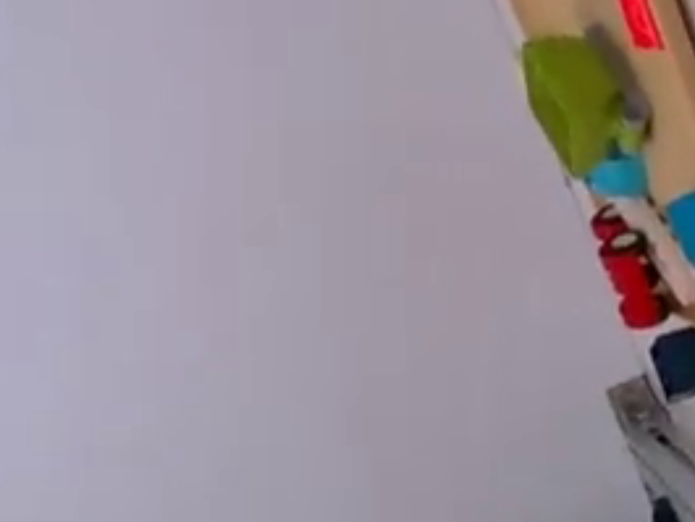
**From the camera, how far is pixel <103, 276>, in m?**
Roughly 0.828 metres.

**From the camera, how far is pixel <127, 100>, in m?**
Roughly 0.810 metres.

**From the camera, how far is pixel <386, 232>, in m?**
Roughly 0.836 metres.

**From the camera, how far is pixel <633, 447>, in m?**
Roughly 0.839 metres.

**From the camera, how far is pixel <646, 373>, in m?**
Roughly 0.856 metres.

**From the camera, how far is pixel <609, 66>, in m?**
Roughly 0.588 metres.

